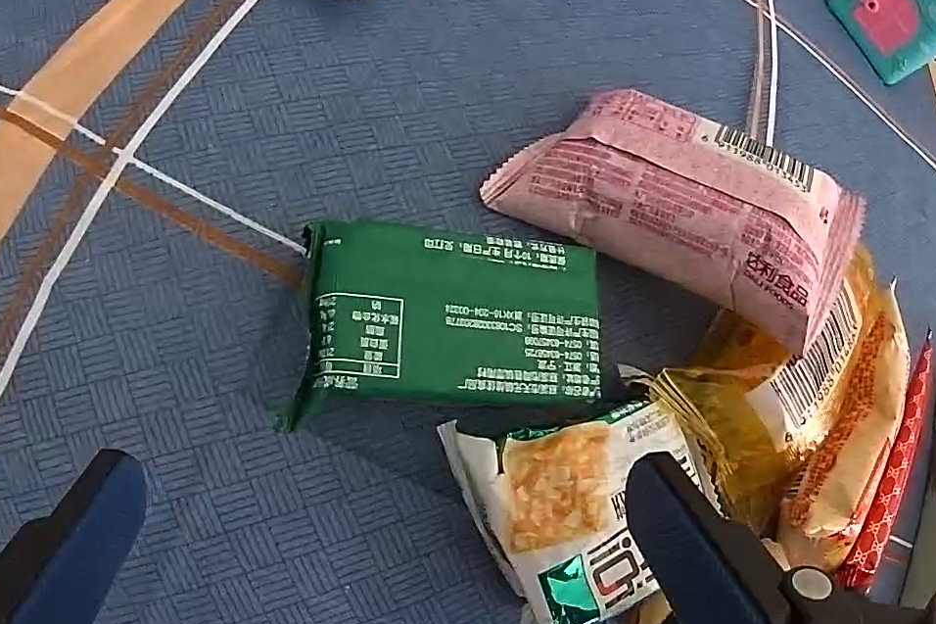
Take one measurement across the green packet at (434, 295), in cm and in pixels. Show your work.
True size ≈ 4.1 cm
Edge pixels: (432, 230), (439, 402)
Size in pixels = √((439 - 432)² + (402 - 230)²) = 172 px
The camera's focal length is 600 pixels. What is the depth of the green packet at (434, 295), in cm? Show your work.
Depth = focal length × true size / size in pixels = 600 × 4.1 / 172 = 14.3 cm
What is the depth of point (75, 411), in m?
0.137
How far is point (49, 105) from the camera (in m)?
0.157
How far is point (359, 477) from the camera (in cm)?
14.7
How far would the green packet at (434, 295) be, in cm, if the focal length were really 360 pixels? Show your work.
Depth = focal length × true size / size in pixels = 360 × 4.1 / 172 = 8.6 cm
